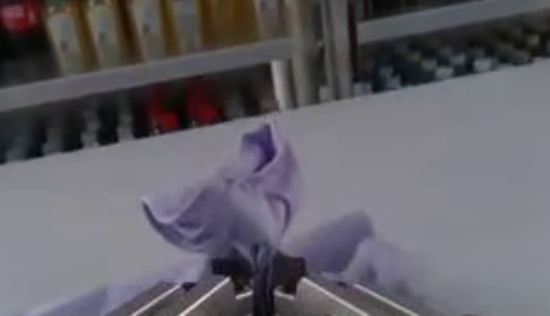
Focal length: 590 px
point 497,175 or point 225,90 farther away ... Point 225,90
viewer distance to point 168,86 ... 124.8 centimetres
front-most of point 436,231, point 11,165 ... Point 436,231
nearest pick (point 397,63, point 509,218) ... Point 509,218
